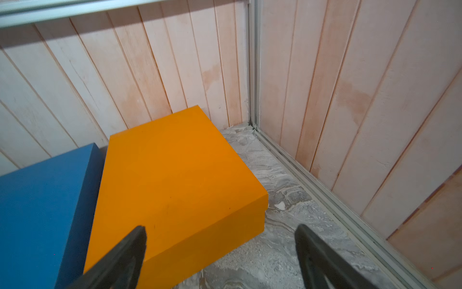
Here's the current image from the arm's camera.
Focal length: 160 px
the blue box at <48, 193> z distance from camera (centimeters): 31.0
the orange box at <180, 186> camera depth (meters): 0.280
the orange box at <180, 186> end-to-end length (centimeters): 36.9
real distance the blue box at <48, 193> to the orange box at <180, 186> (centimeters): 26.3
